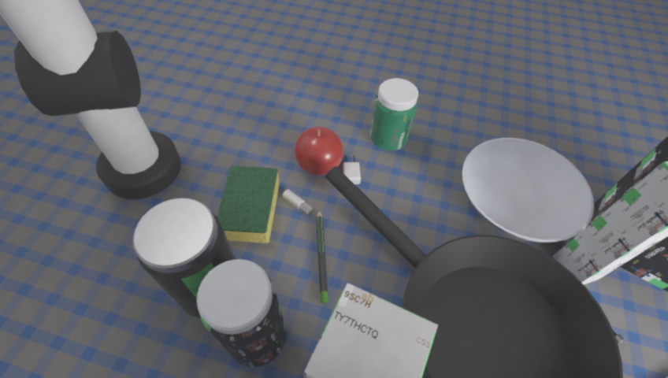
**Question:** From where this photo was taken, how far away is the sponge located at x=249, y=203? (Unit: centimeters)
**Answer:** I'd estimate 51.9cm.

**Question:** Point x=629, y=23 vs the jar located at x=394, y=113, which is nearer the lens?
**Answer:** The jar located at x=394, y=113 sits closer.

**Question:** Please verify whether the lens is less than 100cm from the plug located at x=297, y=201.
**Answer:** yes

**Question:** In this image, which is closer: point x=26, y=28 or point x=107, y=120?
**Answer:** Point x=26, y=28, by the look of it.

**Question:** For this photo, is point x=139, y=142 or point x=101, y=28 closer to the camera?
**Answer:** point x=139, y=142

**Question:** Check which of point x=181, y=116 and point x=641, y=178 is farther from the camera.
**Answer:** That would be point x=181, y=116.

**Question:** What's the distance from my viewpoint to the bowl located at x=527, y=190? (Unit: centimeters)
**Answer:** 58.5cm or so.

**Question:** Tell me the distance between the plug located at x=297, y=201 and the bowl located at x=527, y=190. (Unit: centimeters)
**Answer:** Approximately 35.6cm.

